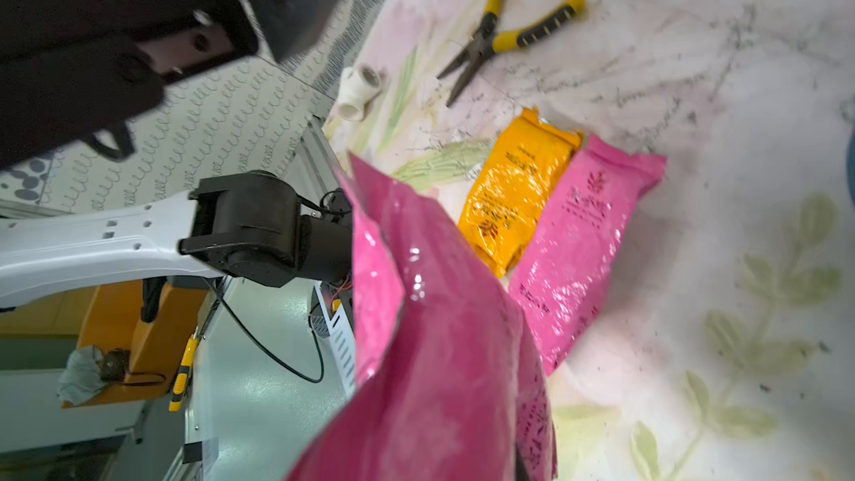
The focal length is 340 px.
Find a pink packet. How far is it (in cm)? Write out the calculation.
Position in the image: (562, 273)
Edge pixels: (535, 231), (611, 268)
Span in the image = √((611 - 535)² + (268 - 231)²) = 85 px
Real span ≈ 5.1 cm
Depth = focal length · real span / span in the image = 340 · 5.1 / 85 = 20.4 cm
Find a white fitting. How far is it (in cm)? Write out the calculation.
Position in the image: (358, 79)
Edge pixels: (339, 89), (375, 95)
Span in the image = √((375 - 339)² + (95 - 89)²) = 36 px
Real span ≈ 4.6 cm
Depth = focal length · real span / span in the image = 340 · 4.6 / 36 = 43.4 cm
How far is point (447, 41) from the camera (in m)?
0.379
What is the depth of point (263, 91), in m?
0.526
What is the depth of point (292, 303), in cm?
47.2
